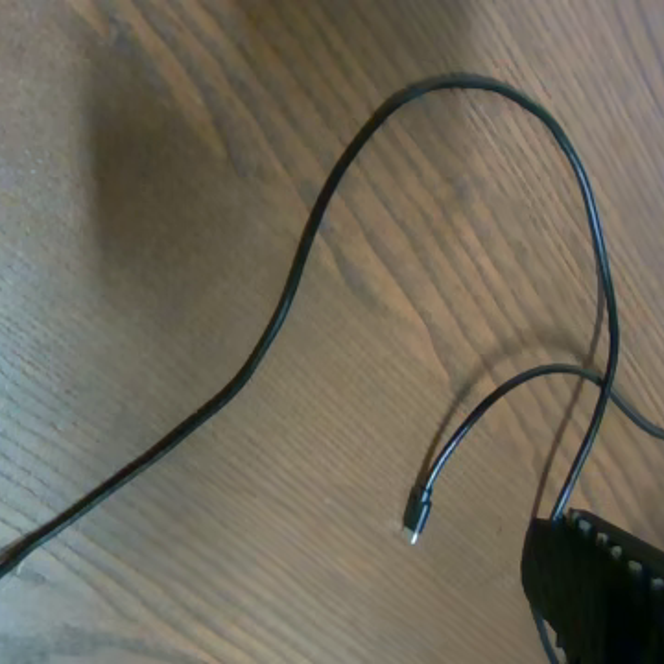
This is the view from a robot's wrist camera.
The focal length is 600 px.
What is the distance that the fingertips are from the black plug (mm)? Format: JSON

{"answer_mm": 242}

